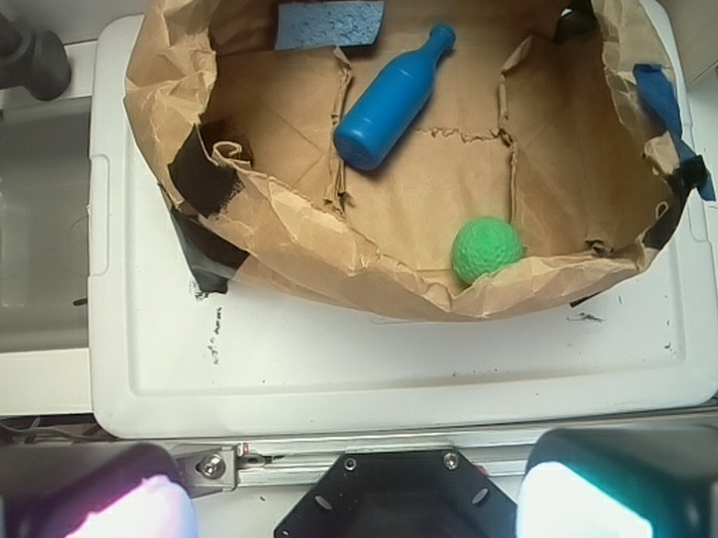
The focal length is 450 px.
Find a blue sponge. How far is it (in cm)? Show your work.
Position in the image: (329, 23)
Endpoints: (278, 26), (382, 22)
Size in the image = sqrt((382 - 278)**2 + (26 - 22)**2) = 104 px
True size ~ 6.8 cm
Depth = focal length * true size / size in the image = 450 * 6.8 / 104 = 29.4 cm
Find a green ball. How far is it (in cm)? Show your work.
Position in the image: (486, 249)
Endpoints: (452, 262), (515, 230)
Size in the image = sqrt((515 - 452)**2 + (262 - 230)**2) = 71 px
True size ~ 4.0 cm
Depth = focal length * true size / size in the image = 450 * 4.0 / 71 = 25.4 cm
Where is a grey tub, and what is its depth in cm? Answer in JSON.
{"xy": [8, 239], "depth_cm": 37.6}
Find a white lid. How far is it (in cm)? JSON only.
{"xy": [337, 374], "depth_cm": 29.0}
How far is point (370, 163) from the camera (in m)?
0.273
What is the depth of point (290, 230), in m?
0.171
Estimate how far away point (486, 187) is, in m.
0.292
